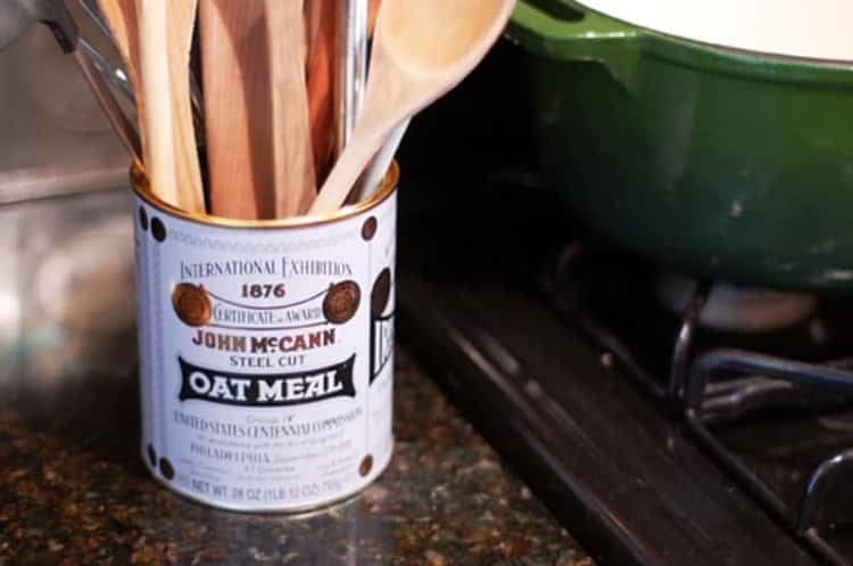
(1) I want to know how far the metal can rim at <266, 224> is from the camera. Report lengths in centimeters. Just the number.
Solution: 78.6
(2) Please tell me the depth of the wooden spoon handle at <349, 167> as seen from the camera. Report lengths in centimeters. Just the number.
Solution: 79.6
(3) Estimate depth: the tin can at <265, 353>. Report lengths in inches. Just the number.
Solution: 31.9
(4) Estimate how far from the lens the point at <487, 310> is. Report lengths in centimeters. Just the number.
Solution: 98.3
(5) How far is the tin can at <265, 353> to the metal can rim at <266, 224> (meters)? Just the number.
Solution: 0.055
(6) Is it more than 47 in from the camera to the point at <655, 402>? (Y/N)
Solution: N
